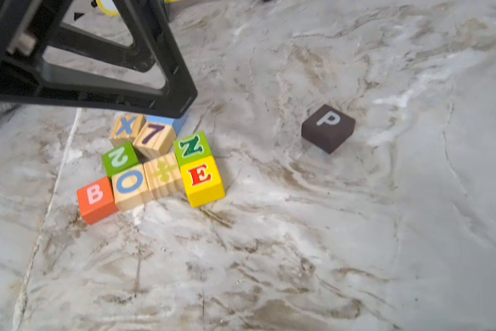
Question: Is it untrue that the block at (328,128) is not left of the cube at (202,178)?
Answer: No.

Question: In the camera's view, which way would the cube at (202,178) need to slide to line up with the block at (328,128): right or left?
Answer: Right.

